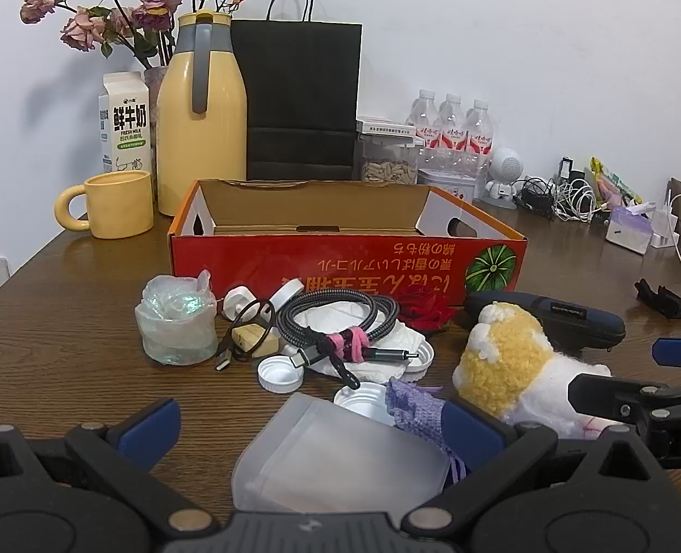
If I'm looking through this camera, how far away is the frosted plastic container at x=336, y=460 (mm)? 159 mm
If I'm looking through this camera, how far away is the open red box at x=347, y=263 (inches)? 13.3 in
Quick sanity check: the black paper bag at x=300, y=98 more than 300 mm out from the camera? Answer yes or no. yes
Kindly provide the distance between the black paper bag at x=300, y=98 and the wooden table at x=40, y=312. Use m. 0.542 m
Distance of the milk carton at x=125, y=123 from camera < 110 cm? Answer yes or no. yes
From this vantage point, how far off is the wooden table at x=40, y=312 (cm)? 30.7 cm
